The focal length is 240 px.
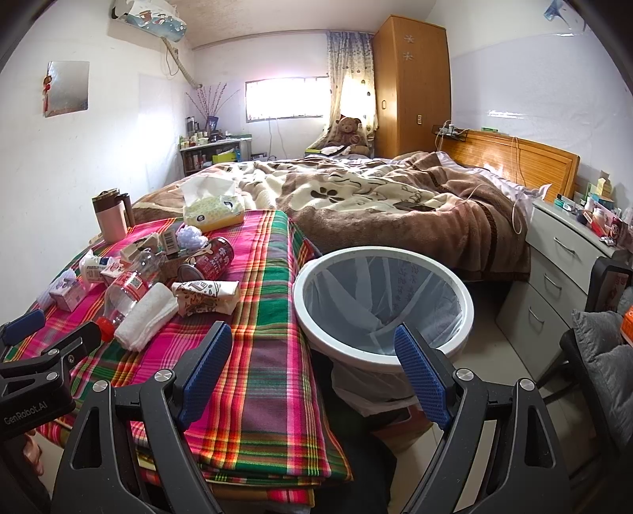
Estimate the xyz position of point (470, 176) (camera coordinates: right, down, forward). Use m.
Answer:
(0.737, -0.395, 0.891)

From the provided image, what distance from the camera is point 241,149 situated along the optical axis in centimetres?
225.4

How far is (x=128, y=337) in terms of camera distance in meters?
0.20

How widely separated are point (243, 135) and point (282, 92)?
27.03 inches

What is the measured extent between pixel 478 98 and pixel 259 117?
7.448ft

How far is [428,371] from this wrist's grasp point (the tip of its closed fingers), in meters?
0.07

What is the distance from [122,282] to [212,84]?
299.2 centimetres

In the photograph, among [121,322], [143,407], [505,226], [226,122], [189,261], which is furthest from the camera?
[226,122]

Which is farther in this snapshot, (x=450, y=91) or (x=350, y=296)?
(x=450, y=91)

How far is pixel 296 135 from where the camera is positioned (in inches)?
100.26

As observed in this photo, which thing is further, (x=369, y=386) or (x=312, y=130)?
(x=312, y=130)

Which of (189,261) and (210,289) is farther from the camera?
(189,261)

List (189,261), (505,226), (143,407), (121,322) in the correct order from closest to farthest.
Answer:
(143,407)
(121,322)
(189,261)
(505,226)

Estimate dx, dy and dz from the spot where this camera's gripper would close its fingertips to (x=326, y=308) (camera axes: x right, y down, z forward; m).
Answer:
(0.025, 0.036, 0.255)

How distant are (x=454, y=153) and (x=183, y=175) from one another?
2661mm

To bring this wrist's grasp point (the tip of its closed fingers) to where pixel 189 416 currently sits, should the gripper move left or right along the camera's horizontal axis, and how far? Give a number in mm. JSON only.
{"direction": "left", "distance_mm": 43}

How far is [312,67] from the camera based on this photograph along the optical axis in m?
2.11

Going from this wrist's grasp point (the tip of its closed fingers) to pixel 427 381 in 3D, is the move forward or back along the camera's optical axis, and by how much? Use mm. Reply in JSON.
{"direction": "back", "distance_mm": 54}

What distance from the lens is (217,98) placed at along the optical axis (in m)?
2.24

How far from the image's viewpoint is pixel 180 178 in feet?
7.33

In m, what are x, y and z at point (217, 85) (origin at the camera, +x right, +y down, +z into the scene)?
(-1.088, -2.080, 2.154)

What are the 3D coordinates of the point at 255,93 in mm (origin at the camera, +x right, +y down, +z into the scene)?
(-629, -1938, 2265)

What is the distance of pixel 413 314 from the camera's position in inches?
15.61

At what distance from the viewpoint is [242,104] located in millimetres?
2319

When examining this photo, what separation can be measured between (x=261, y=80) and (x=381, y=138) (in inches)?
60.22

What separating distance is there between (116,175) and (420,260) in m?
1.94

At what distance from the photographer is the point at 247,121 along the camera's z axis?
2.43 m
